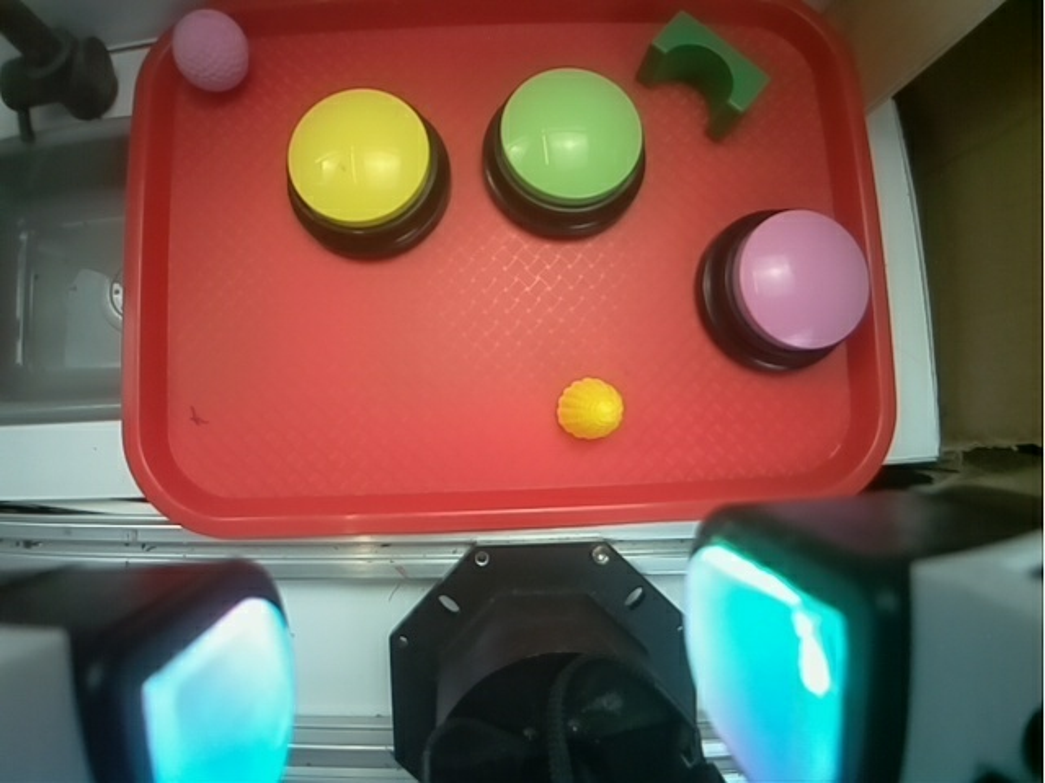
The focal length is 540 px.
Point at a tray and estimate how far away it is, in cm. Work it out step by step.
Position in the image: (314, 392)
Edges: (126, 271), (881, 258)
Apparent size = sqrt((881 - 126)**2 + (271 - 258)**2) = 755 px
True size ~ 41.5 cm
Depth = focal length * true size / apparent size = 540 * 41.5 / 755 = 29.7 cm
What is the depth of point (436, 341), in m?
0.294
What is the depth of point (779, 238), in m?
0.268
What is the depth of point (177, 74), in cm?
29.4
